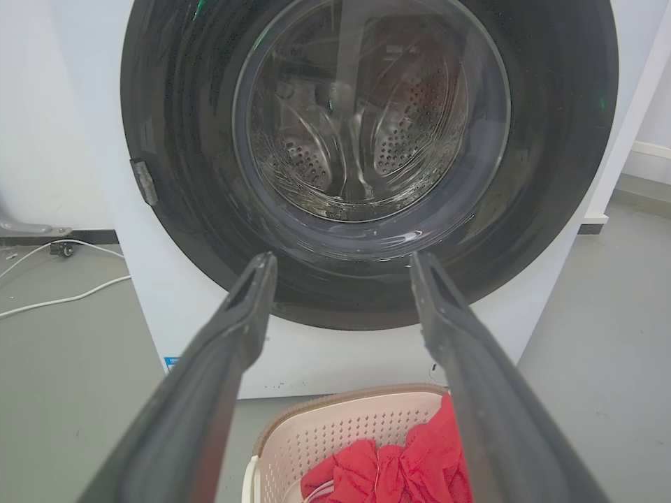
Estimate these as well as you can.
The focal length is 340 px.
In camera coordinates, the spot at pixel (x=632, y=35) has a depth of 12.9 in.
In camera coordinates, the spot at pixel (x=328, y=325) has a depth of 18.4 in.
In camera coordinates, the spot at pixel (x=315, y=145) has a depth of 17.3 in.
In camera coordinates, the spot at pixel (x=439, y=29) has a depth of 13.6 in.
